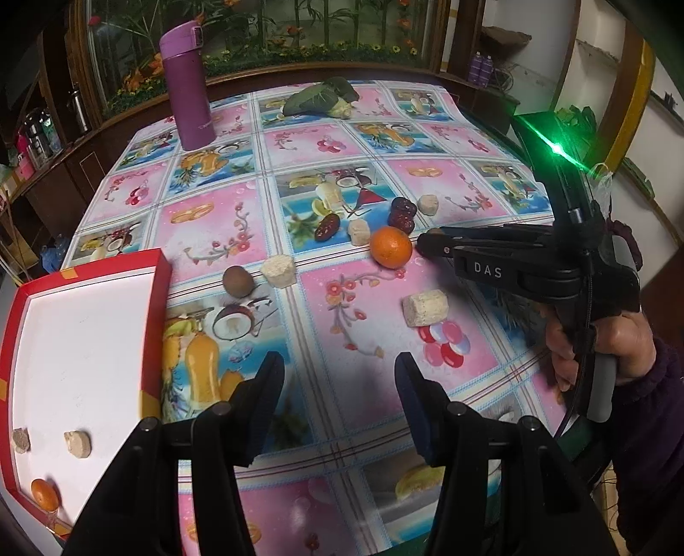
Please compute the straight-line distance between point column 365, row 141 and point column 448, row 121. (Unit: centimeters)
26.0 centimeters

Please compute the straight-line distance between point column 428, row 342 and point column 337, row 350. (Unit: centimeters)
6.6 centimeters

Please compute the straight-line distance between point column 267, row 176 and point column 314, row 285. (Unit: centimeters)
16.4 centimeters

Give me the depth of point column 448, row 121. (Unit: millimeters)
447 millimeters

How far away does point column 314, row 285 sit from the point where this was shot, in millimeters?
204 millimeters

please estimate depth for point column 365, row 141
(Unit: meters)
0.346 meters

